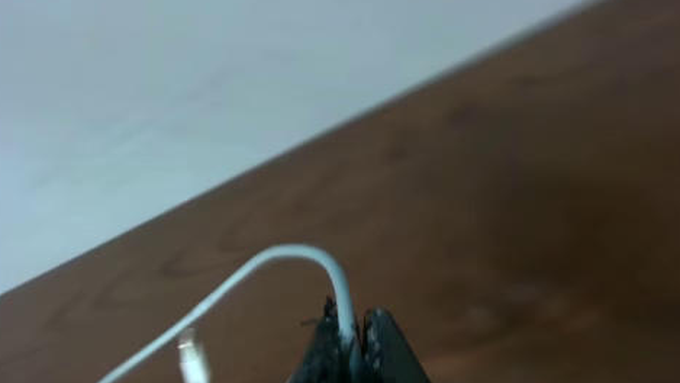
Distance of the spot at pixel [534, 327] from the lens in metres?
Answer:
0.387 m
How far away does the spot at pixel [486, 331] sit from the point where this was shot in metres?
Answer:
0.402 m
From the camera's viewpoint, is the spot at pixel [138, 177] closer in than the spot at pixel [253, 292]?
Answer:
no
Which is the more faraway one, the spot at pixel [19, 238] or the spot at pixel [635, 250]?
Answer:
the spot at pixel [19, 238]
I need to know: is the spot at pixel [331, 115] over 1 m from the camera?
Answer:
no
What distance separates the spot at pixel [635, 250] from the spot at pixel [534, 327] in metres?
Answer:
0.106 m
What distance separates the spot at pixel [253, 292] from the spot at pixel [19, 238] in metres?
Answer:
0.395 m
